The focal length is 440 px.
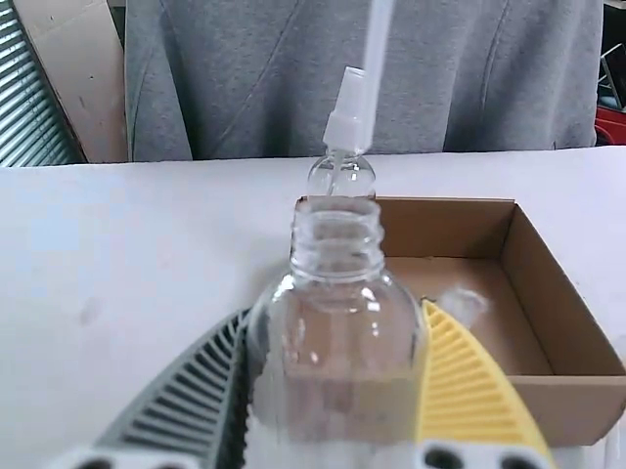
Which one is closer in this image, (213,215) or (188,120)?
(213,215)

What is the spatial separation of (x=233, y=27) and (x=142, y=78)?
10.9 cm

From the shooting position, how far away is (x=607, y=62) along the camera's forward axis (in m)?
1.24

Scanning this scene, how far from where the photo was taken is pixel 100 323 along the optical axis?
0.915ft

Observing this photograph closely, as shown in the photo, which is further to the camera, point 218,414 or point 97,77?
point 97,77

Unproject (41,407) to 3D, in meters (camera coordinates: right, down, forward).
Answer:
(-0.143, 0.091, 0.232)

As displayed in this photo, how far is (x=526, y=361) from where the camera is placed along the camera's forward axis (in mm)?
255

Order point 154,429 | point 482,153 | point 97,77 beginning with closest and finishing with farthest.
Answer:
point 154,429
point 482,153
point 97,77

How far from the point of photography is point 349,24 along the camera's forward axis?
0.41m

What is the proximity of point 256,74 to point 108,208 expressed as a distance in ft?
0.66

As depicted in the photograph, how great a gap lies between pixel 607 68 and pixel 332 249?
1.47 meters

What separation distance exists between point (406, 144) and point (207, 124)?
22.2 cm

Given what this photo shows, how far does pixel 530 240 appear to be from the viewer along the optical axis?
11.14 inches

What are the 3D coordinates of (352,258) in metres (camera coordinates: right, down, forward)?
(0.009, 0.006, 0.104)

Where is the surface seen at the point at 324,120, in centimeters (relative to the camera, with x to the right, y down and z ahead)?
(1.0, -11.9, 45.7)

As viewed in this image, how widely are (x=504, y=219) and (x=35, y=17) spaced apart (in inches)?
38.02

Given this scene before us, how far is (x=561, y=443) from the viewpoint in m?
0.21

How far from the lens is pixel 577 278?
317 millimetres

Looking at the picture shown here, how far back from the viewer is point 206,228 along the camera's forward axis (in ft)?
1.19

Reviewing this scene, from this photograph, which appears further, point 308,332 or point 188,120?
point 188,120

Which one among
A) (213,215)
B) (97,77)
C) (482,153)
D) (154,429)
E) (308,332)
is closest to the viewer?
(154,429)

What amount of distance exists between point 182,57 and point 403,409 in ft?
1.50

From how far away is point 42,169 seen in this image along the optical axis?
1.436 feet
